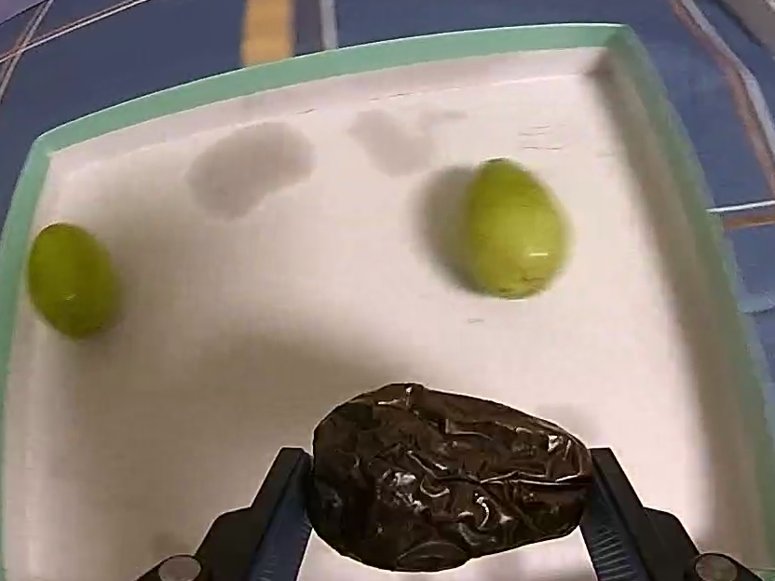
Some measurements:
If I'm looking through this camera, how far away is the dark wrinkled date in cm?
approx. 9.8 centimetres

Please work out how wide the green fruit at pixel column 513, row 218 is. (in cm)
approx. 3.4 centimetres

Which of the green fruit at pixel column 513, row 218 and the white tray is at the greater distance from the camera?
the white tray

